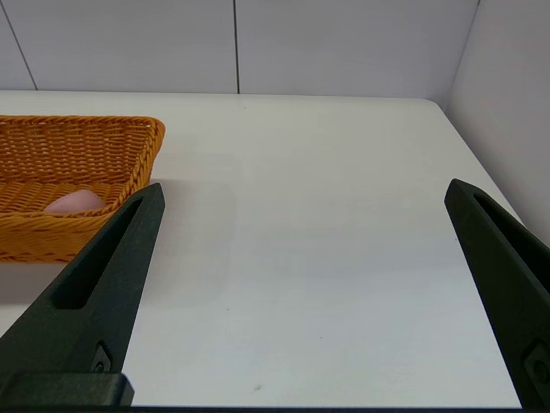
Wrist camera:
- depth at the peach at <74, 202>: 37.4 cm.
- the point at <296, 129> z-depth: 58.1 cm.
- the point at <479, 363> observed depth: 28.5 cm.
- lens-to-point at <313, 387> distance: 27.0 cm.
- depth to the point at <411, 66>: 64.2 cm.
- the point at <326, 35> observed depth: 61.3 cm.
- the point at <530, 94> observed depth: 45.8 cm.
